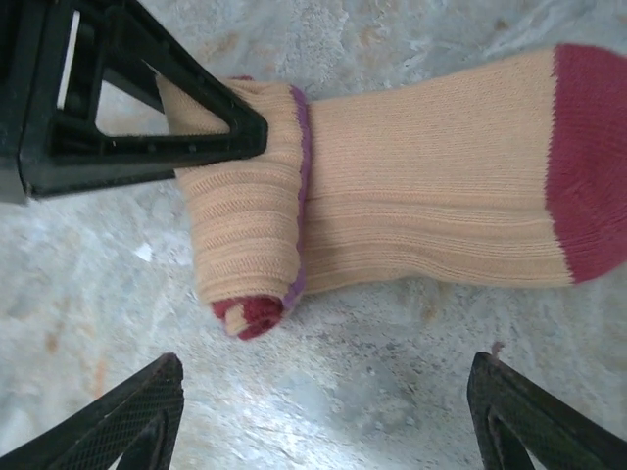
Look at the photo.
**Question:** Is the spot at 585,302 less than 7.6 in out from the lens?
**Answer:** yes

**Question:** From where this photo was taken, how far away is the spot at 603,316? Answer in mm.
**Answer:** The depth of the spot at 603,316 is 118 mm.

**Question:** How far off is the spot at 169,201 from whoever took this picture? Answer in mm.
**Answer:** The camera is separated from the spot at 169,201 by 193 mm.

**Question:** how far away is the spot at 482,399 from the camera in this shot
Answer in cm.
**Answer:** Looking through the camera, the spot at 482,399 is about 8.6 cm away.

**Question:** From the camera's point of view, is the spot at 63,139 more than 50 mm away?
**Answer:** yes

